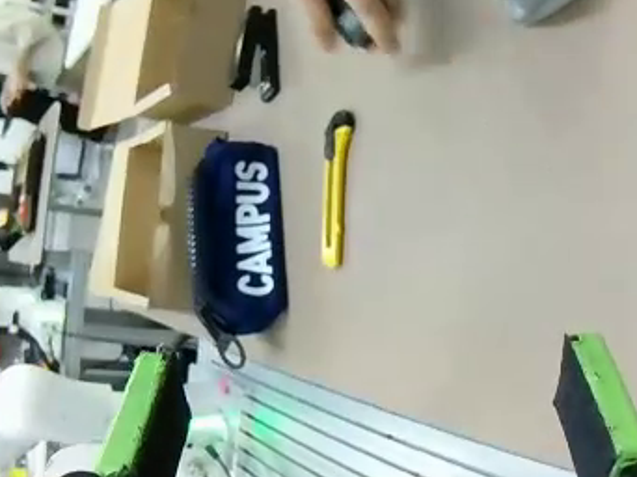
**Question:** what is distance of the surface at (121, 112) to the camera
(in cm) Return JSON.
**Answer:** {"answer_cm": 103.2}

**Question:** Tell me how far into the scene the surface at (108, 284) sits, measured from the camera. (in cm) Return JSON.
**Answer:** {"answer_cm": 100.6}

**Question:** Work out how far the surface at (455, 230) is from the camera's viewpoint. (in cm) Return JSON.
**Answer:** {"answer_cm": 49.5}

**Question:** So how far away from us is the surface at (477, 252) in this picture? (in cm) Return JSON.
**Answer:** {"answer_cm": 47.0}

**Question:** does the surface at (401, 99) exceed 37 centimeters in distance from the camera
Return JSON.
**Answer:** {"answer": true}

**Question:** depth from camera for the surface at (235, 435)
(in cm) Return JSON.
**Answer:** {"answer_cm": 108.1}

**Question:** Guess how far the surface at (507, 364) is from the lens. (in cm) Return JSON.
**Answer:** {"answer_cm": 43.5}

